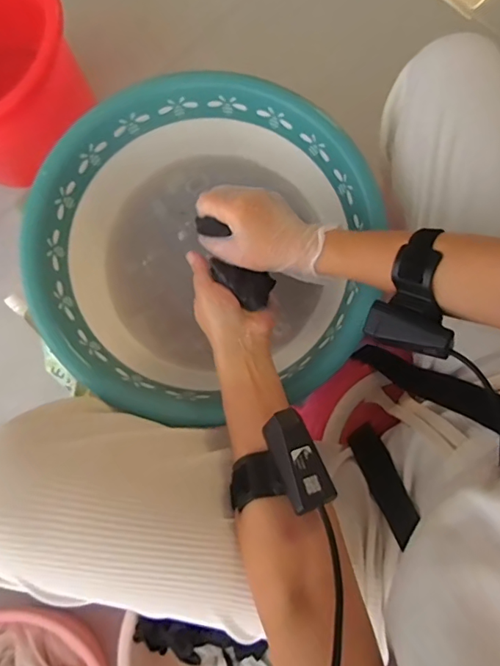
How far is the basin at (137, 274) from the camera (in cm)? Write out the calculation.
Endpoints: (22, 225), (386, 225)
Physical span ≈ 42.7 cm
Span in the image = 386 - 22 = 364 px
Focal length ≈ 490 px
Distance = focal length × physical span / span in the image = 490 × 42.7 / 364 = 57.5 cm
